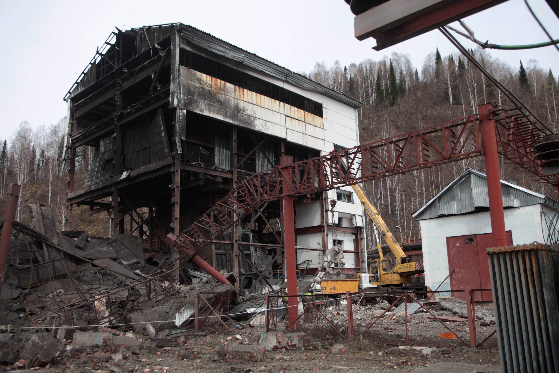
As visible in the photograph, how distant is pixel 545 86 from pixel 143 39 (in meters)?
61.9

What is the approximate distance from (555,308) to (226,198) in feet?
47.9

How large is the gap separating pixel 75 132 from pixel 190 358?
77.2ft

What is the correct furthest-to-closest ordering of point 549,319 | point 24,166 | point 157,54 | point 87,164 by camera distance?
point 87,164 > point 24,166 > point 157,54 > point 549,319

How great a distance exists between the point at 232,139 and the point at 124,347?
15.3 m

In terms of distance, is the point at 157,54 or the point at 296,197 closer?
the point at 296,197

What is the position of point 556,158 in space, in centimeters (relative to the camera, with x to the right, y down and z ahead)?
(507, -51, 737)

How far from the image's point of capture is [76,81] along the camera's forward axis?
2914cm

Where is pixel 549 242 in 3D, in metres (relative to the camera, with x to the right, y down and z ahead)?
(12.54, 2.58, 18.66)

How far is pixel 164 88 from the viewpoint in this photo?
21.9 meters

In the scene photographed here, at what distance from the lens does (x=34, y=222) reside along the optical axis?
17344mm

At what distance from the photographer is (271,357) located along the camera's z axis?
1030 centimetres

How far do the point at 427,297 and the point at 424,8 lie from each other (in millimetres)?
19322

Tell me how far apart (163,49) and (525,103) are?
58617 millimetres

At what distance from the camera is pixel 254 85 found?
2584 cm

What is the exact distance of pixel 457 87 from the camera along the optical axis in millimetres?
74250

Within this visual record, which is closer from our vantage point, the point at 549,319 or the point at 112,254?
the point at 549,319

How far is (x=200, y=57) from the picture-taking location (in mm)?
23359

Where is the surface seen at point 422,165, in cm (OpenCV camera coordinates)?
(487, -71, 1373)

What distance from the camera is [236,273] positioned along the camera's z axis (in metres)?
21.8

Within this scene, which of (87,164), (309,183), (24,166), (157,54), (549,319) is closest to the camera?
(549,319)

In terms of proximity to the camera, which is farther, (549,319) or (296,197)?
(296,197)

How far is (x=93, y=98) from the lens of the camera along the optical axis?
90.6 feet
